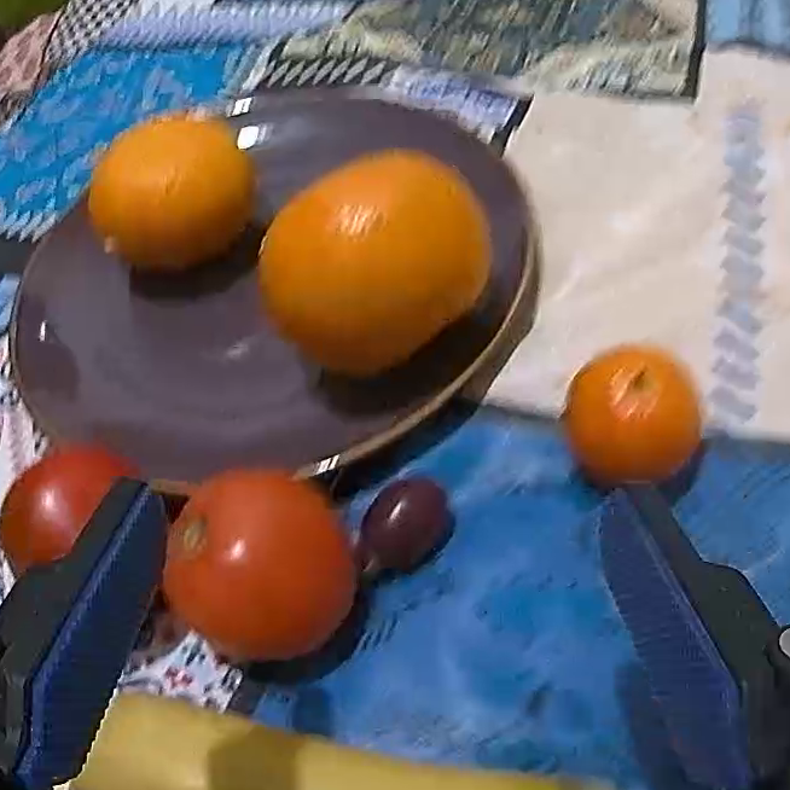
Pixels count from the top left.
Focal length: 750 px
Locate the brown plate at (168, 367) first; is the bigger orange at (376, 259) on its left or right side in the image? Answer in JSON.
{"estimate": "right"}

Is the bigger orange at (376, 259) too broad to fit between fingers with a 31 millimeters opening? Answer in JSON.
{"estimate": true}

